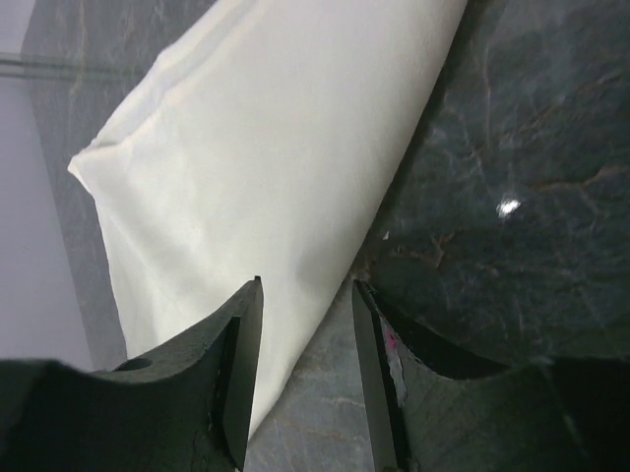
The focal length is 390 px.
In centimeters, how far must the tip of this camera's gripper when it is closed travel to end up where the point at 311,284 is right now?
2.4

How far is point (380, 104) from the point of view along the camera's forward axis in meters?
0.127

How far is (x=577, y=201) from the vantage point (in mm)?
95

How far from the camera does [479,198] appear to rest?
112mm

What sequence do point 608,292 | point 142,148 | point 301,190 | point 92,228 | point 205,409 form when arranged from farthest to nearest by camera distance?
point 92,228, point 142,148, point 301,190, point 608,292, point 205,409

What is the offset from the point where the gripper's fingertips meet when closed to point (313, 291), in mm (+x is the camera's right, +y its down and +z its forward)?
(2, 4, 23)

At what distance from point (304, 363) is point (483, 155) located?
131 millimetres

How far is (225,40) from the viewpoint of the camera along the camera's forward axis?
0.601 ft

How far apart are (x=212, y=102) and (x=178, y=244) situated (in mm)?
106

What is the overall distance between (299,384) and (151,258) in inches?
6.70

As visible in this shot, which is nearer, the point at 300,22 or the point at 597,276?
the point at 597,276

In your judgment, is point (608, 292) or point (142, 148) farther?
point (142, 148)

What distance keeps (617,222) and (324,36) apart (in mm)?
108

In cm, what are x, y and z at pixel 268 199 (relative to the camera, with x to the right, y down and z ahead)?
(-2.1, -1.8, 18.2)

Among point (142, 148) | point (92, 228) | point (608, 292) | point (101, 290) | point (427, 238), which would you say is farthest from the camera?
point (101, 290)

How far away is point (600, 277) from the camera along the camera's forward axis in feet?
0.309

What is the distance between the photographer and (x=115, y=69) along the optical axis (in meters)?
0.298

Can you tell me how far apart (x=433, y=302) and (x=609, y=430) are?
10.2cm

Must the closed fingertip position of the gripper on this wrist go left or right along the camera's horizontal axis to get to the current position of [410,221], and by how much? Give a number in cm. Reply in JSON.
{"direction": "right", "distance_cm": 3.5}

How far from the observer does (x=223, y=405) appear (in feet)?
0.274

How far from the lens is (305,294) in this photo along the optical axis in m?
0.177

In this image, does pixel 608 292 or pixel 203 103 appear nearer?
pixel 608 292

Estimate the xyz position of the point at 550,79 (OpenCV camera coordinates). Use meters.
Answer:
(0.059, -0.039, 0.094)

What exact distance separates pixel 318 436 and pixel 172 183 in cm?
17.4

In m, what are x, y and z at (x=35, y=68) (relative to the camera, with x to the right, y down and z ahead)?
(-0.370, -0.225, 0.508)

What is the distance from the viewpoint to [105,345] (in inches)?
20.74

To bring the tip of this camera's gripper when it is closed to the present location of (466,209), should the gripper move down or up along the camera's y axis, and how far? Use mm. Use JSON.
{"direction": "up", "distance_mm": 29}
